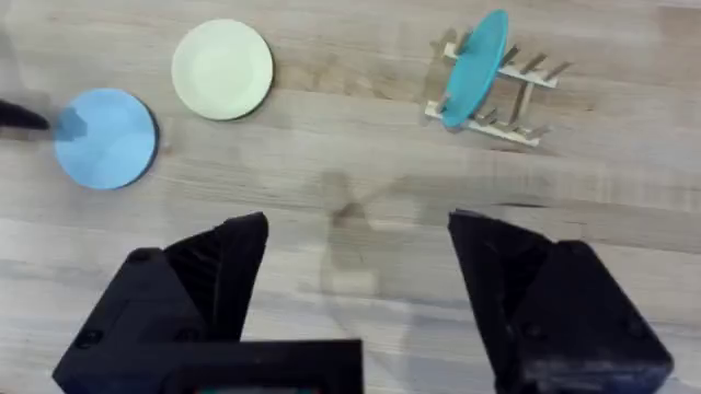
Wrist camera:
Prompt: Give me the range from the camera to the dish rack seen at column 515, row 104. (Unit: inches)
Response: Its depth is about 17.7 in.

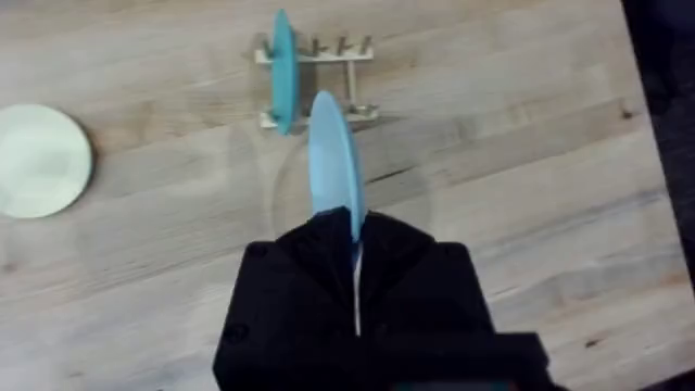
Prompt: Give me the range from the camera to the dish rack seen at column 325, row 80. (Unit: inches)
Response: Its depth is about 17.5 in.

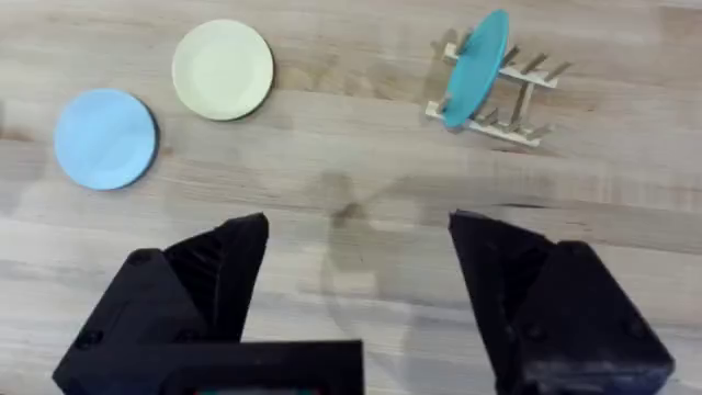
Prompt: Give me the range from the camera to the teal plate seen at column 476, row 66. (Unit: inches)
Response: Its depth is about 15.1 in.

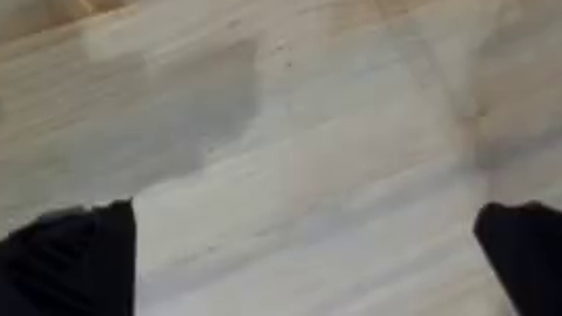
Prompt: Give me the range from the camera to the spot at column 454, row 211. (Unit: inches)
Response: Its depth is about 19.3 in.

